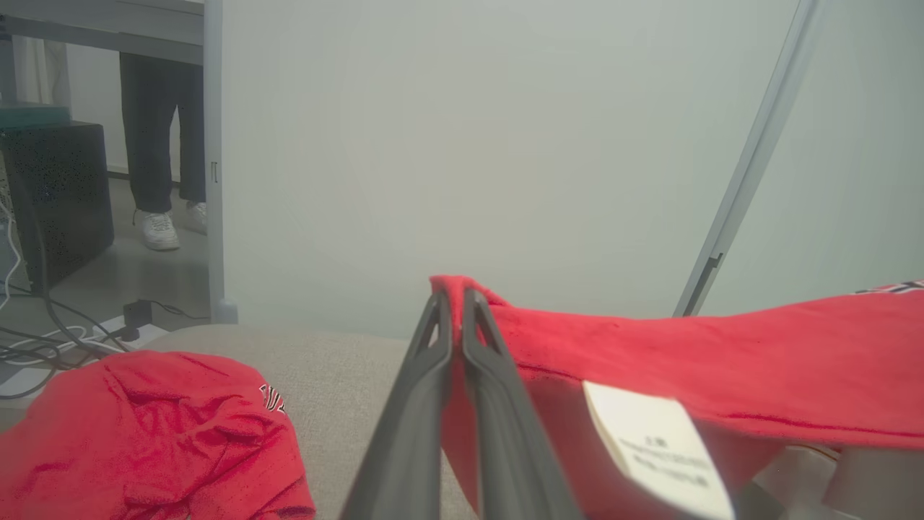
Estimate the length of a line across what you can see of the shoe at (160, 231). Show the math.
Real size: about 15.0 cm
Edges: (160, 213), (160, 250)
Size in the image = 250 - 213 = 37 px
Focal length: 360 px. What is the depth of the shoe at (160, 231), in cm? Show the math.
Distance from the camera = focal length * real size / size in the image = 360 * 15.0 / 37 = 145.9 cm
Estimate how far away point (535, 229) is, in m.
0.698
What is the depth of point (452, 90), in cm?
59.9
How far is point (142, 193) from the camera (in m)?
1.343
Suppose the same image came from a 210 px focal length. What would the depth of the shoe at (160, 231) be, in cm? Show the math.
Distance from the camera = focal length * real size / size in the image = 210 * 15.0 / 37 = 85.1 cm
